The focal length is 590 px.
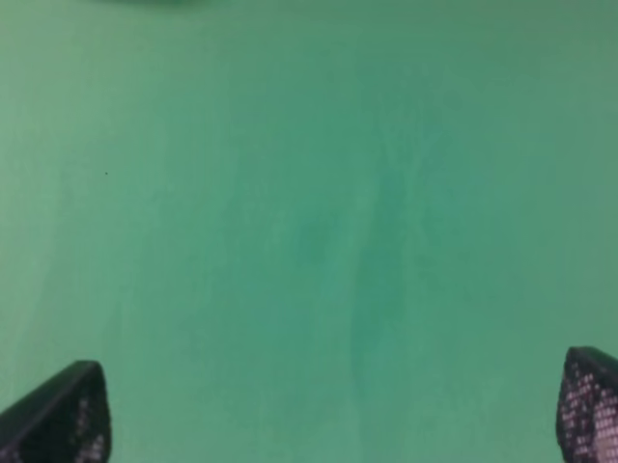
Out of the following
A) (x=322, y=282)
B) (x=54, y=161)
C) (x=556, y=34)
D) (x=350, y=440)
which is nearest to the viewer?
(x=350, y=440)

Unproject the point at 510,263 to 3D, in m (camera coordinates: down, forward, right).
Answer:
(0.019, 0.373, 0.126)

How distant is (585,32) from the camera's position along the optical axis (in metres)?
0.47

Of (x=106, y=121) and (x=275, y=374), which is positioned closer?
(x=275, y=374)

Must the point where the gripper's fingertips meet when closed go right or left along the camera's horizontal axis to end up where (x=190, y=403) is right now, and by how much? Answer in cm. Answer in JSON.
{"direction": "left", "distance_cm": 7.0}

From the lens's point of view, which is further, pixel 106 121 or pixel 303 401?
pixel 106 121

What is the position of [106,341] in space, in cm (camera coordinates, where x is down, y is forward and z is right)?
(6.5, 35.3, -12.1)

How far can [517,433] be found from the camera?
12.83 inches

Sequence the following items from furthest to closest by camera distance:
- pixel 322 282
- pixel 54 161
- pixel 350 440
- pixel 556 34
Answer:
pixel 556 34 > pixel 54 161 > pixel 322 282 > pixel 350 440

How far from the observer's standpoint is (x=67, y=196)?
0.40 meters

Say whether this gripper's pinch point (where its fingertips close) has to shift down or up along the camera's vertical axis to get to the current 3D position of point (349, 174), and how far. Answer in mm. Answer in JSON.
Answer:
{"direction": "up", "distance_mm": 71}

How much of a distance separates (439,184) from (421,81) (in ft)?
0.31

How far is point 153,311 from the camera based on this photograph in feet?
1.19

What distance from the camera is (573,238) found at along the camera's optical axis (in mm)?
382

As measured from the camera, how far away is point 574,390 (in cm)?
12.1

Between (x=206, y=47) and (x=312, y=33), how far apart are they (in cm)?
8.5

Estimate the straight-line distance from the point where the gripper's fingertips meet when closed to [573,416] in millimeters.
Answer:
52

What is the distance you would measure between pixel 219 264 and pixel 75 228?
10.0 centimetres

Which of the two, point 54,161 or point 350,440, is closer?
point 350,440

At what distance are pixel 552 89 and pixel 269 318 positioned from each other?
0.27m

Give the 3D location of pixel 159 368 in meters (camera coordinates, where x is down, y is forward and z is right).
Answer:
(0.079, 0.345, -0.088)

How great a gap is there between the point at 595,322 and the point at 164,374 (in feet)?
0.84

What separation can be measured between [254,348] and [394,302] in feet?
0.29

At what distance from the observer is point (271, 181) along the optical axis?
1.325 feet

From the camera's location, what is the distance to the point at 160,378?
0.34 meters

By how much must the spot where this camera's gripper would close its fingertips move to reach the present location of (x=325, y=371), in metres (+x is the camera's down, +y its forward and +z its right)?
(0.050, 0.222, 0.007)

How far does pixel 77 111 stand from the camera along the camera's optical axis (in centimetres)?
43.4
